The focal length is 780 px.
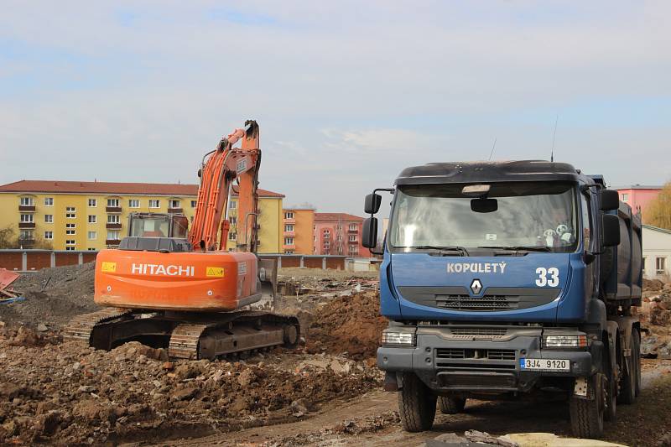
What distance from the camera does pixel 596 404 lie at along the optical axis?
8234 millimetres

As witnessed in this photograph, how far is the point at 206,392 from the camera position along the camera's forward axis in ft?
36.0

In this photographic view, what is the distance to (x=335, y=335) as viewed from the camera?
18.5m

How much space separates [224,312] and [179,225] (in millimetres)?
2643

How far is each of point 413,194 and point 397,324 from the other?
1.43 m

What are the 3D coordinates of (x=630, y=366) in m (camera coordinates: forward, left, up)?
(11.00, -4.17, -2.03)

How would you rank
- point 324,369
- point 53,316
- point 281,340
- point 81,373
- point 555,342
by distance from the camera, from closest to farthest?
point 555,342 < point 81,373 < point 324,369 < point 281,340 < point 53,316

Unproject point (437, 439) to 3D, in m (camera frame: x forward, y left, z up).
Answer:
(6.93, -0.91, -1.93)

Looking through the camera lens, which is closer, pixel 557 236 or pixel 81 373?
pixel 557 236

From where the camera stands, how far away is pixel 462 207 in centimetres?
838

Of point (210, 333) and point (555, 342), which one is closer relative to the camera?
point (555, 342)

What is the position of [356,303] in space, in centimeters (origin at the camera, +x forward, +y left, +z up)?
(2197, -60, -225)

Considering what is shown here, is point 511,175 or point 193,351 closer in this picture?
point 511,175

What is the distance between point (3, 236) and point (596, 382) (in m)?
80.1

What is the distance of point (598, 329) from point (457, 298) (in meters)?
1.58

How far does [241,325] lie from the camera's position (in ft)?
50.5

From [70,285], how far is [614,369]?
20.7 meters

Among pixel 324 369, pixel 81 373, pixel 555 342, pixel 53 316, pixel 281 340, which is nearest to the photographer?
pixel 555 342

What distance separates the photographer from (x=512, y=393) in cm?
815

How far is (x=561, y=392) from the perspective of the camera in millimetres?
8461

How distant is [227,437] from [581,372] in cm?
409

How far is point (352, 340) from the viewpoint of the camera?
1733 cm

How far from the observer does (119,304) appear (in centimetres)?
1357
